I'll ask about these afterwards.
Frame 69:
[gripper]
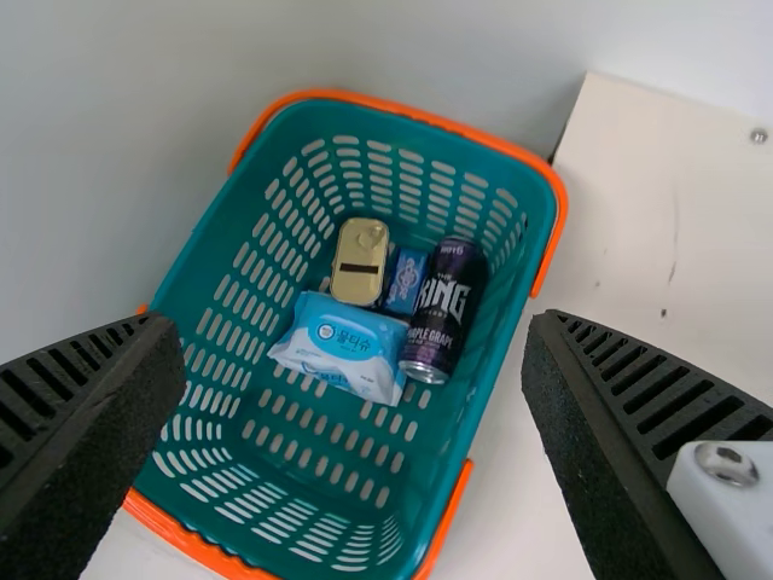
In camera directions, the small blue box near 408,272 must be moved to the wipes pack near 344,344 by 2.7 inches left, 3.0 inches down and 1.9 inches back.
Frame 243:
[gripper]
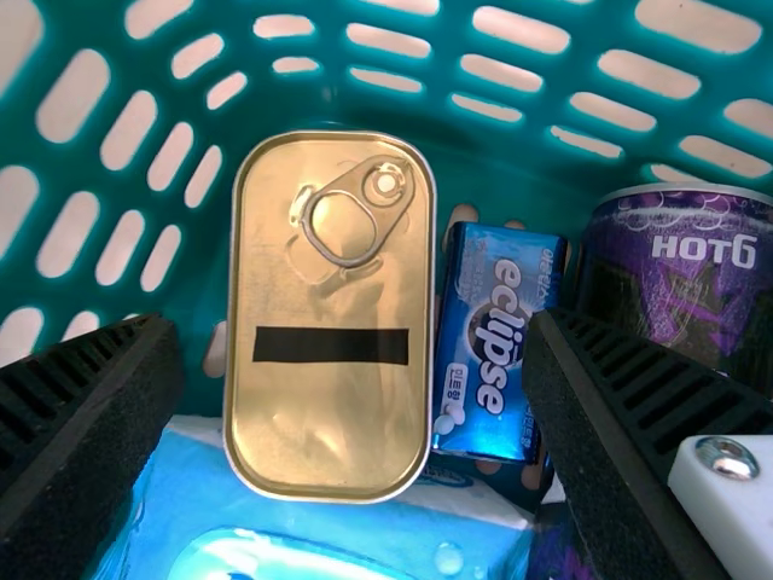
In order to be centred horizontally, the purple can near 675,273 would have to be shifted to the left.
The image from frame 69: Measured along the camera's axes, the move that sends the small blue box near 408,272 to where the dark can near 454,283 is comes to 1.8 inches right, 0.5 inches down and 1.9 inches back.
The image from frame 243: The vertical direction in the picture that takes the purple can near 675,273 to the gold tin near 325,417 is down.
